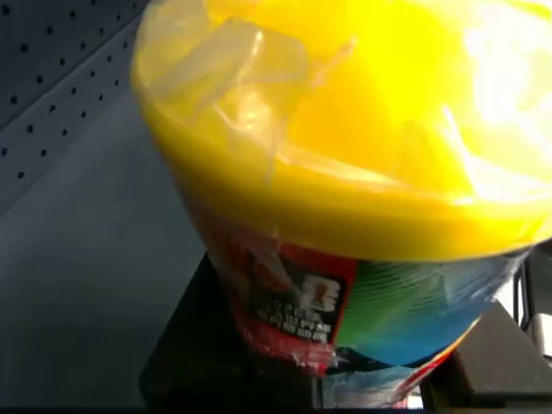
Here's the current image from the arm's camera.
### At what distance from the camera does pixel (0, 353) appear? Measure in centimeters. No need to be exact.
23cm.

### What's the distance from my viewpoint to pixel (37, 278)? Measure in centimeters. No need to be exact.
26cm.

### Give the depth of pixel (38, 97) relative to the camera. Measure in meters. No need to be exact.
0.30m.

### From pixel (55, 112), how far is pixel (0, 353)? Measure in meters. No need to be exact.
0.19m.

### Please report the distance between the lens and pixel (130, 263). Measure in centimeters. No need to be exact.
27cm.

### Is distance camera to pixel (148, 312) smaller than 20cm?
No.

